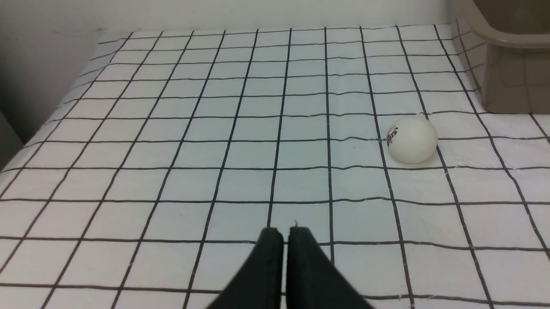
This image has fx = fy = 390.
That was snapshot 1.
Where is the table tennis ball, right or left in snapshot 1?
Right.

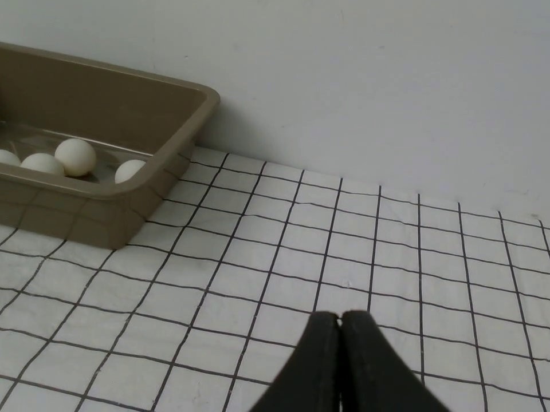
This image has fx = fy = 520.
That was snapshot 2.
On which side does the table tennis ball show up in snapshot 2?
Left.

